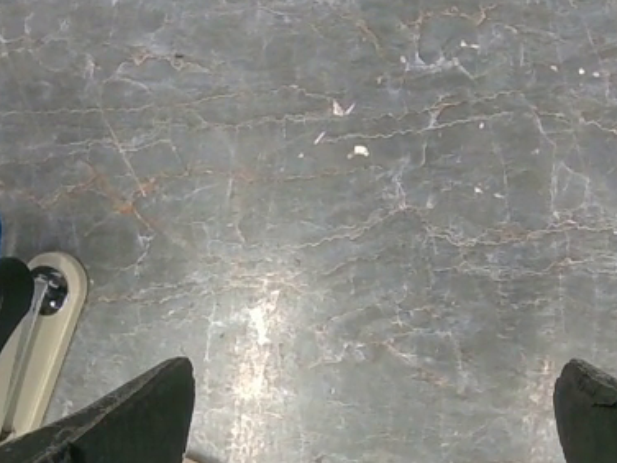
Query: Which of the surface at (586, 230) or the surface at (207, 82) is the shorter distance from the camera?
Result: The surface at (586, 230).
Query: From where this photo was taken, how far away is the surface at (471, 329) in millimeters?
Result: 320 mm.
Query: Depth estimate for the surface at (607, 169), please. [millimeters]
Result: 310 mm.
